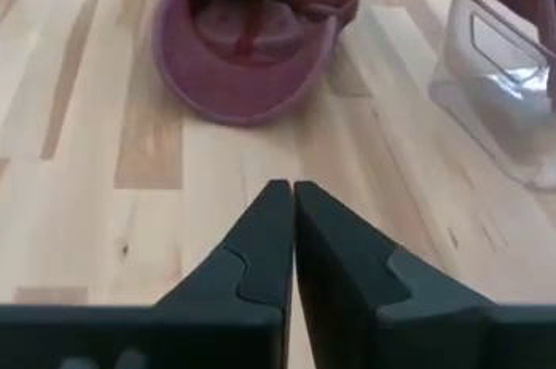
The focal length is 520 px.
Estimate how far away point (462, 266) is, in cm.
32.8
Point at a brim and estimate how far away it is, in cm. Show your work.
Location: (238, 93)
Edge pixels: (154, 39), (317, 81)
Apparent size = sqrt((317 - 154)^2 + (81 - 39)^2) = 168 px
Actual size ≈ 13.6 cm
Distance = focal length * actual size / apparent size = 520 * 13.6 / 168 = 42.1 cm
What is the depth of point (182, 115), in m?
0.414
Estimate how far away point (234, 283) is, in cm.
6.3
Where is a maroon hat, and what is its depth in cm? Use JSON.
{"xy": [252, 16], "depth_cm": 51.4}
